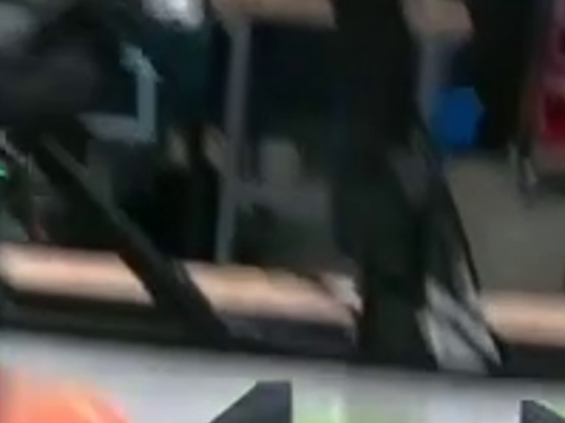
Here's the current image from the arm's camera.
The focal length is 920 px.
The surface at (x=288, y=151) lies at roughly 2.91 meters from the camera.
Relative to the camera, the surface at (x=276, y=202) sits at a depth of 2.93 meters.
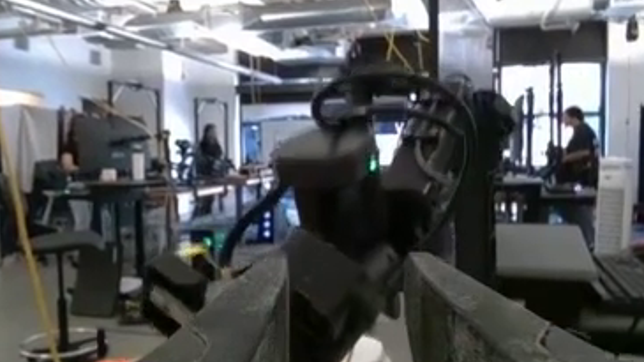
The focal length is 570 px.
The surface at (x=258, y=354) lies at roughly 0.07 meters from the camera.
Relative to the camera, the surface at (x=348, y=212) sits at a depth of 0.34 meters.
